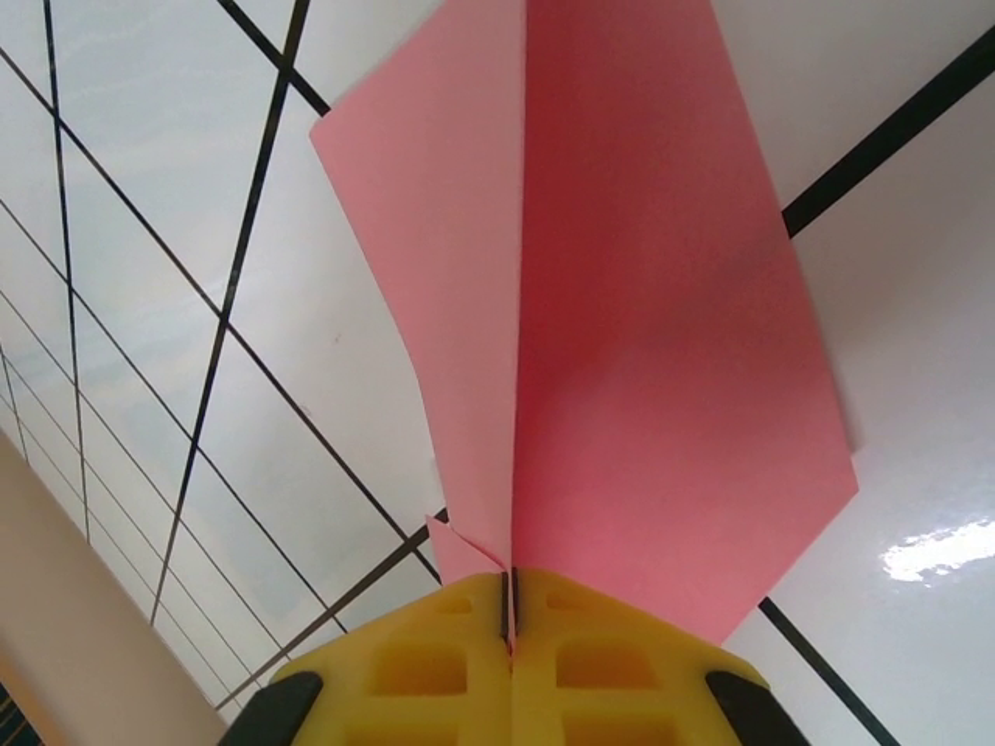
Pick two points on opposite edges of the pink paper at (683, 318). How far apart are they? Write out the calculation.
True size ≈ 5.4 cm
Edges: (522, 314), (816, 323)
Size in pixels = sqrt((816 - 522)^2 + (323 - 314)^2) = 294 px
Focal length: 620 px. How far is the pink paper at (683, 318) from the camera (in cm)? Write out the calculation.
Distance from the camera = focal length * true size / size in pixels = 620 * 5.4 / 294 = 11.4 cm
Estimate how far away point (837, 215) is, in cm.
8.5
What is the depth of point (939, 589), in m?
0.10
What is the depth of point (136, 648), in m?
0.60
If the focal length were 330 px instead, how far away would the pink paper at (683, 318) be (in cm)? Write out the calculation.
Distance from the camera = focal length * true size / size in pixels = 330 * 5.4 / 294 = 6.1 cm
